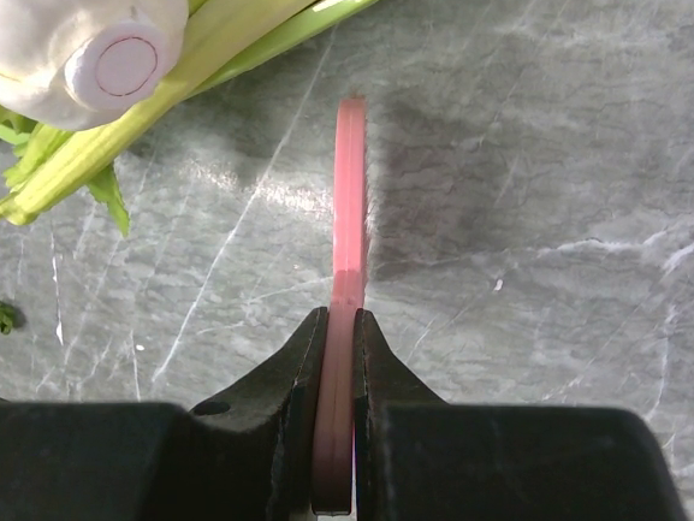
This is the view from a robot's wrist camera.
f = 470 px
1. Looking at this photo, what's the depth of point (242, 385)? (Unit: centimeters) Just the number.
8.5
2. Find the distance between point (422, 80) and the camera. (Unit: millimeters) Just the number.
251
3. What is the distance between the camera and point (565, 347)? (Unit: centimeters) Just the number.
27.5
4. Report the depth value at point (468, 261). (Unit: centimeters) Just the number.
27.7
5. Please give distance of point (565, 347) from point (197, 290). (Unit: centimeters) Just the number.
25.3
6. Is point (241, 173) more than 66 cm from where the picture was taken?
no
